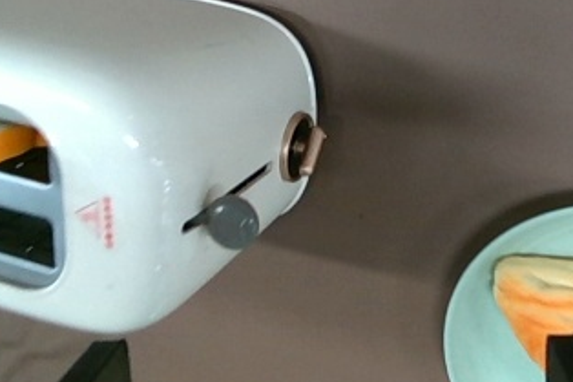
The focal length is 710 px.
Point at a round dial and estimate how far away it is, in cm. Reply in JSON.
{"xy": [296, 148], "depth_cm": 38.7}
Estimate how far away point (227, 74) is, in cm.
33.9
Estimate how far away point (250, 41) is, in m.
0.38
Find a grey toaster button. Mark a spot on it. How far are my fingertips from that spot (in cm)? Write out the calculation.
Where the fingertips would meet: at (345, 331), depth: about 15.5 cm
Grey toaster button: at (230, 220), depth: about 29.0 cm
Forward = object depth - fingertip depth = 29.0 - 15.5 = 13.5 cm
Right of the fingertips: about -5.6 cm
Down from the fingertips: about 0.1 cm
Distance = sqrt(forward^2 + right^2 + down^2) = sqrt(13.5^2 + (-5.6)^2 + 0.1^2) = 14.6 cm
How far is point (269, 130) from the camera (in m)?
0.36
